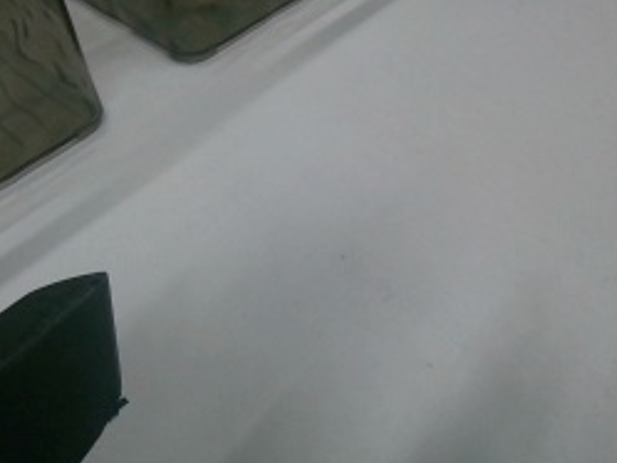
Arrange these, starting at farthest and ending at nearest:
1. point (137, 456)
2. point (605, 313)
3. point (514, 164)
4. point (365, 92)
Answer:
point (365, 92)
point (514, 164)
point (605, 313)
point (137, 456)

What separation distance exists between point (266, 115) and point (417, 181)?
0.059 m

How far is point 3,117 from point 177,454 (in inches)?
4.28

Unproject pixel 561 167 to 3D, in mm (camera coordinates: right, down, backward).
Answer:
(85, -22, -177)

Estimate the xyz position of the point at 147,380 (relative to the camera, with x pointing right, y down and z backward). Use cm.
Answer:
(-4.0, 3.7, -13.2)

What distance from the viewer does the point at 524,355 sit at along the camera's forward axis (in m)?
0.136

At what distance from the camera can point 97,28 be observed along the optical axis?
0.222 metres

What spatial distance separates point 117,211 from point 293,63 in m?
0.091

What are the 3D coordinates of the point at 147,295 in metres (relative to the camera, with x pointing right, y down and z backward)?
(-0.044, 0.018, -0.147)

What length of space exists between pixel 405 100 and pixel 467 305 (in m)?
0.087

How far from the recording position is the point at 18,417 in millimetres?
64

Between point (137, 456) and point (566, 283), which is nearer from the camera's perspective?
point (137, 456)

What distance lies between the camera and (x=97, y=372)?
77mm

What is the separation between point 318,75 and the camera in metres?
0.206

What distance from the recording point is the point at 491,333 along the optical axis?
0.140 metres

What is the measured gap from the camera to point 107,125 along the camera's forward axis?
18.8cm

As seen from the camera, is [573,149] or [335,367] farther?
[573,149]

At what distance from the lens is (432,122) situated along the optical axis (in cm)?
19.0

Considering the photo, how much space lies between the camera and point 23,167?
0.172 meters

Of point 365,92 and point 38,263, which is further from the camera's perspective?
point 365,92

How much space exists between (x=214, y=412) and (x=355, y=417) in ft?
0.111

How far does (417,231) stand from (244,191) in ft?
0.181

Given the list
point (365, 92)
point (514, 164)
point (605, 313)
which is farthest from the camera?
point (365, 92)
